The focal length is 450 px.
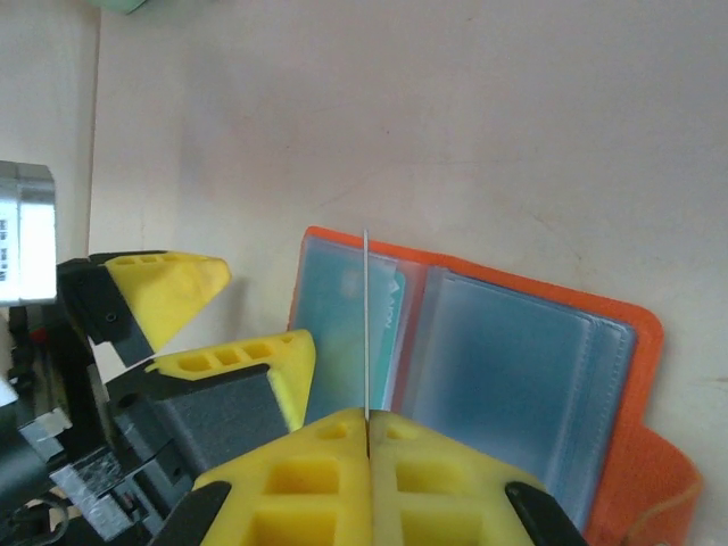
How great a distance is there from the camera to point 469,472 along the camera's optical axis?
0.07 metres

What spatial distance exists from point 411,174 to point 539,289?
0.07 meters

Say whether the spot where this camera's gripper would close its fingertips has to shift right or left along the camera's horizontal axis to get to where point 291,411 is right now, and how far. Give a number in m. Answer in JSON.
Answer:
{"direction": "left", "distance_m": 0.027}

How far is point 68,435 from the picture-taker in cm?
15.3

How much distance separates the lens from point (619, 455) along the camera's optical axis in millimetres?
120

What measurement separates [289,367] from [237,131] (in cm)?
18.2

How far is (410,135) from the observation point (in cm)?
18.1

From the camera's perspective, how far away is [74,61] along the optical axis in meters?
0.56

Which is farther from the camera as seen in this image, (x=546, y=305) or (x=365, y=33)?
(x=365, y=33)

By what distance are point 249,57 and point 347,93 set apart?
103 mm

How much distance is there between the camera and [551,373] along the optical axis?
133 mm

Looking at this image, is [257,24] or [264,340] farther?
[257,24]

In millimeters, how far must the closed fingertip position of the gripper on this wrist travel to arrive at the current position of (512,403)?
66

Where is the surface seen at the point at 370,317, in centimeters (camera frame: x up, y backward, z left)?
(-1.8, -18.2, -0.3)

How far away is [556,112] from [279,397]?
5.16 inches

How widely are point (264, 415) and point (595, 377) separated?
106 mm

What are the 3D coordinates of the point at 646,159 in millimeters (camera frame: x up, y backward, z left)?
(31, -120, -77)

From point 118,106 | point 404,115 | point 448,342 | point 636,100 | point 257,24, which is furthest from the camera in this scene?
point 118,106

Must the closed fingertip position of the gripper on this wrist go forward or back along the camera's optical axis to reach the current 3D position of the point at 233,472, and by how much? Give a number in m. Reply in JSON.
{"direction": "back", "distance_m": 0.027}

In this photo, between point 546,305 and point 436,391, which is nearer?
point 546,305

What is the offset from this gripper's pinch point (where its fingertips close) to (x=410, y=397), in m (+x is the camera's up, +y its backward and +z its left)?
(-0.014, -0.075, -0.017)

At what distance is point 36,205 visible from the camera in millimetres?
139

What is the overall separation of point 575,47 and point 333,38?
12.3 centimetres

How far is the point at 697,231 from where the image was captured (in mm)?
112

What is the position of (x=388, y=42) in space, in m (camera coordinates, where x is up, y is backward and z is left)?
(0.099, -0.190, -0.011)

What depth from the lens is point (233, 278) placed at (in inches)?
11.27

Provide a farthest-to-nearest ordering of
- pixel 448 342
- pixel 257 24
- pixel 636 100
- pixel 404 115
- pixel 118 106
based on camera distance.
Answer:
pixel 118 106 → pixel 257 24 → pixel 404 115 → pixel 448 342 → pixel 636 100
